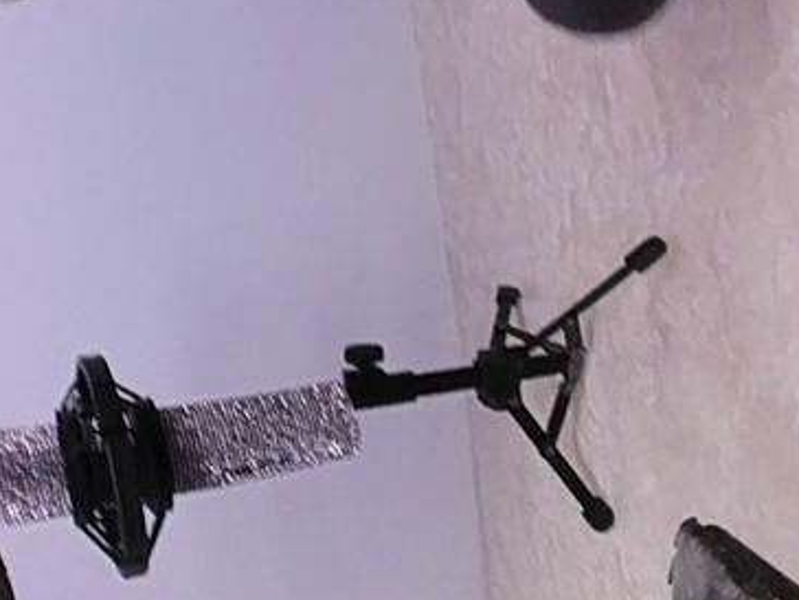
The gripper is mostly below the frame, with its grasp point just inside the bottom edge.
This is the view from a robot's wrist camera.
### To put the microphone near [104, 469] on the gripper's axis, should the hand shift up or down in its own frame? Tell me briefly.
It's down.

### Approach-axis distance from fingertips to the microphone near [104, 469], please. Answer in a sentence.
In the gripper's forward direction, the gap from the tips to the microphone near [104, 469] measures 15.1cm.

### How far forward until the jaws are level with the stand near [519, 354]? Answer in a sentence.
The along-axis distance from the fingertips to the stand near [519, 354] works out to 28.7cm.

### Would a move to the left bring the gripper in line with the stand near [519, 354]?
no

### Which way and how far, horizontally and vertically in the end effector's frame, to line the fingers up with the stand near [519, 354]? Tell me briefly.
You'd move 10.7cm right and 18.2cm down.

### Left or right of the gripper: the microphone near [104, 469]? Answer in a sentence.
To center on the microphone near [104, 469], the arm must translate left.

